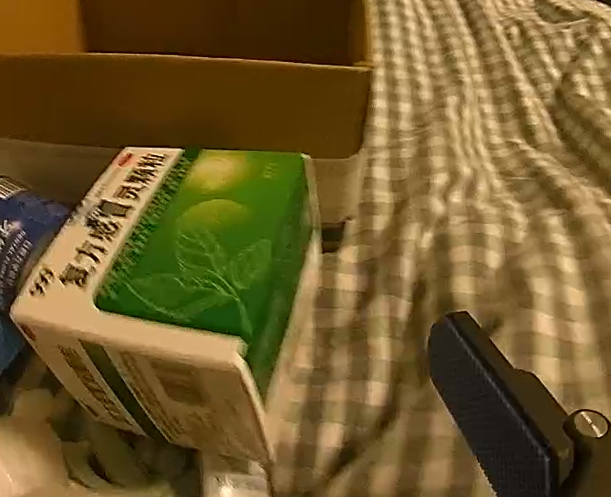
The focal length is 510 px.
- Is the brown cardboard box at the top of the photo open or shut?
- The brown cardboard box is open at the top.
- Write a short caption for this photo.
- A green and white medicine box sits near a cardboard box on a checked cloth, with a black gripper finger at the lower right.
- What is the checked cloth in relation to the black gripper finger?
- Underneath and behind it
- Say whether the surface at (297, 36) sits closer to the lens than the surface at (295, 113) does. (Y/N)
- N.
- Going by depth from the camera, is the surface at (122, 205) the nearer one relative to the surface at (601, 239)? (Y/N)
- Y.
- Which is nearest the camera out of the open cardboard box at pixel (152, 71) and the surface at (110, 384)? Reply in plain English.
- The surface at (110, 384), I think.
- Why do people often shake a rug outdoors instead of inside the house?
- Shaking it outdoors keeps the loose dust and crumbs from settling back inside the house.
